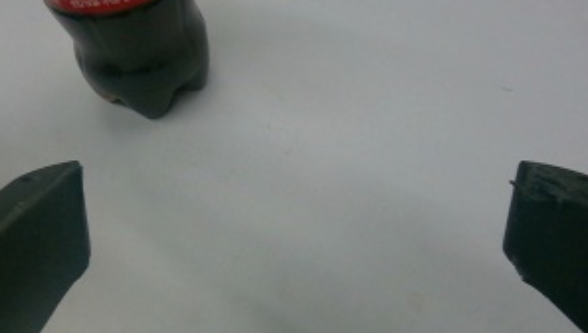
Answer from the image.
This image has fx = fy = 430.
Question: Next: depth of pixel (495, 36) minus depth of pixel (141, 163). Tell me briefly.
Answer: How much farther pixel (495, 36) is than pixel (141, 163) from the camera: 4.2 centimetres.

Question: camera to the bottle at (133, 8) distance pls
Tell me briefly.
Answer: The z-distance from the camera to the bottle at (133, 8) is 14.9 centimetres.

Question: Can you tell how far pixel (499, 84) is from the camera? Tell me briefly.
Answer: From where the picture was taken, pixel (499, 84) is about 21.0 centimetres away.

Question: Find the distance between pixel (529, 209) and the camera. Tell me briefly.
Answer: From the lens, pixel (529, 209) is about 8.7 centimetres away.

Question: How far off is pixel (581, 52) from whoever took this picture? Tell me briefly.
Answer: The camera is separated from pixel (581, 52) by 22.1 centimetres.

Question: Measure the straight-line distance from pixel (495, 36) to the bottle at (133, 8). Tell me briefly.
Answer: The real-world distance between pixel (495, 36) and the bottle at (133, 8) is approximately 18.0 centimetres.

